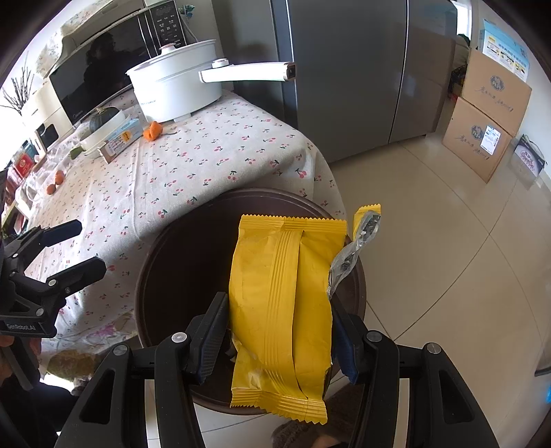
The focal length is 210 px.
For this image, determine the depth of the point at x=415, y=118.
I'd estimate 0.624 metres.
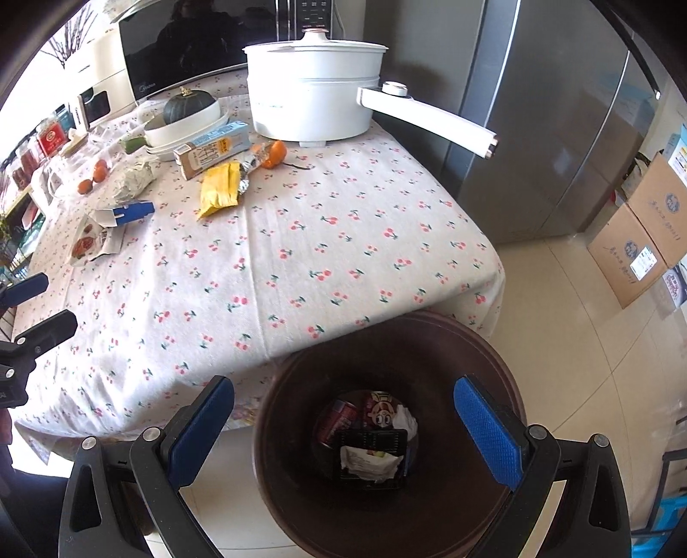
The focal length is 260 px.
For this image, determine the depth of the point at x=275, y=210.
I'd estimate 0.277 metres.
